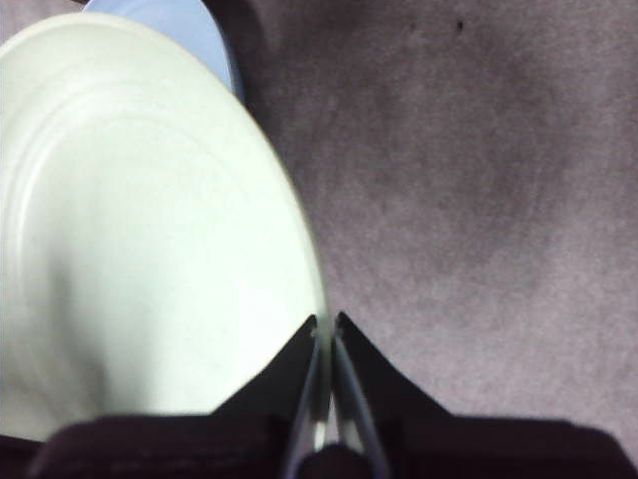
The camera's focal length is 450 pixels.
Tell me by how much pixel column 0, row 330 is farther from the camera than pixel column 208, row 180.
~43 millimetres
Pixel column 309, row 342 — depth?
~110 millimetres
For this image, determine the depth of pixel column 110, row 196.
~188 millimetres
how far away is pixel column 415, row 49 from the camera in this shot
~231 millimetres
depth from camera for pixel column 468, row 317
~224 millimetres
